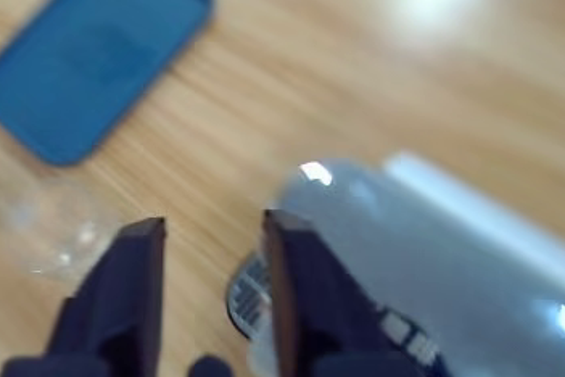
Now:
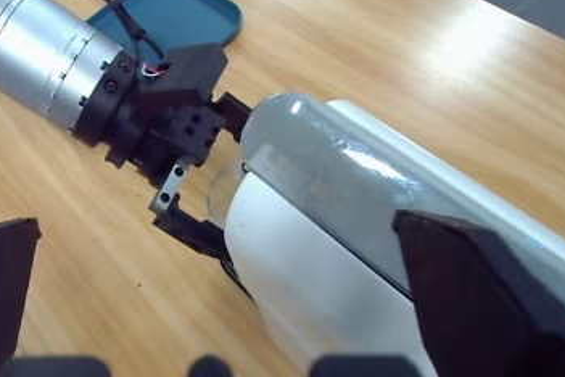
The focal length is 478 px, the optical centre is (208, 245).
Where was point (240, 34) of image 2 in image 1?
[214, 16]
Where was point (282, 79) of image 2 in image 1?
[264, 64]
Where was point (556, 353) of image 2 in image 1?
on the gripper
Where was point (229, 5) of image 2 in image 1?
out of view
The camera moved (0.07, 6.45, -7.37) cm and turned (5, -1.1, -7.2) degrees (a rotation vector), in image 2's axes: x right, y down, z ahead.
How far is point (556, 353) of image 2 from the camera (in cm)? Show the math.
Same point in image 1: it moves with the camera, so can't triangulate
Depth: about 7.2 cm
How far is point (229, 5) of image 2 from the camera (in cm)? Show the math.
Same point in image 1: out of view, so can't triangulate
Depth: about 56.2 cm
